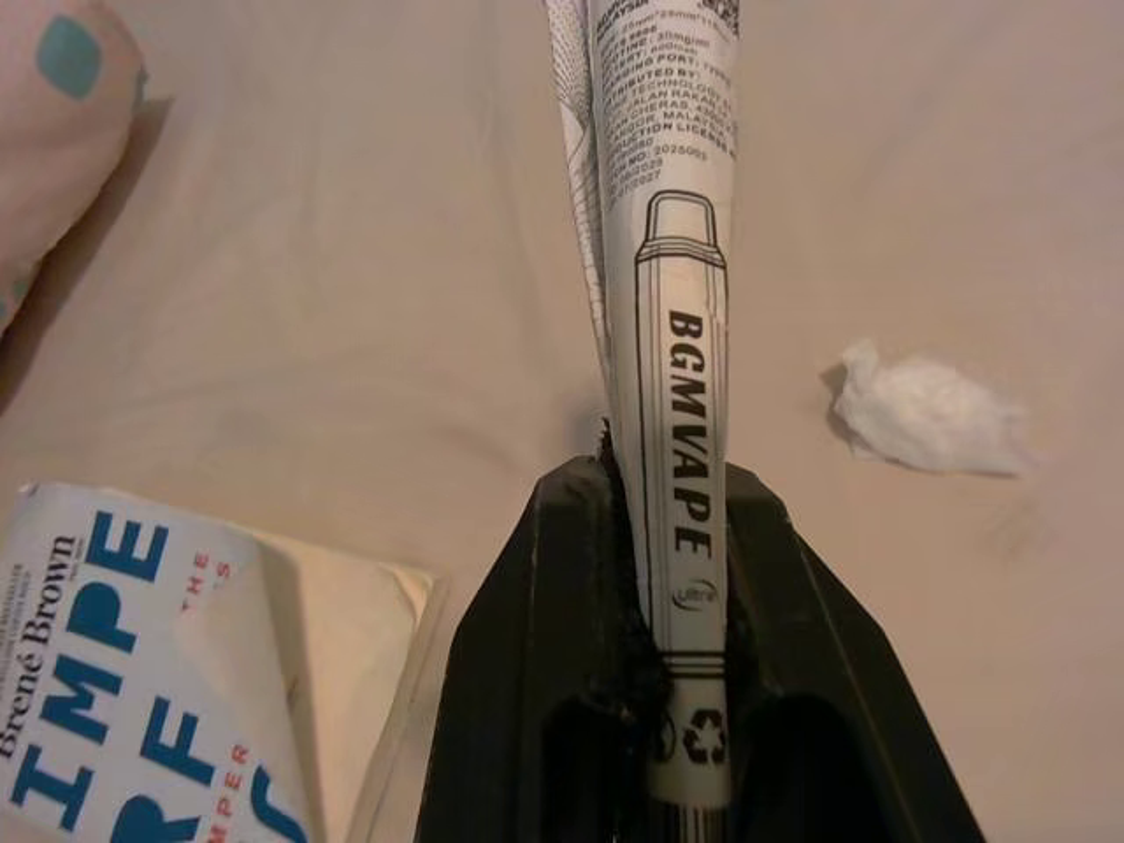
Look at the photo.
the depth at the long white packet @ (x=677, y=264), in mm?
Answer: 71 millimeters
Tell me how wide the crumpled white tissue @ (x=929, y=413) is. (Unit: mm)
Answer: 42 millimeters
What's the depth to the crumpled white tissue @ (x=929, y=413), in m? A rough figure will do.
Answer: 0.26 meters
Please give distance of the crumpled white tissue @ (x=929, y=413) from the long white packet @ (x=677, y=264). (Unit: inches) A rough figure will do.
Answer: 9 inches
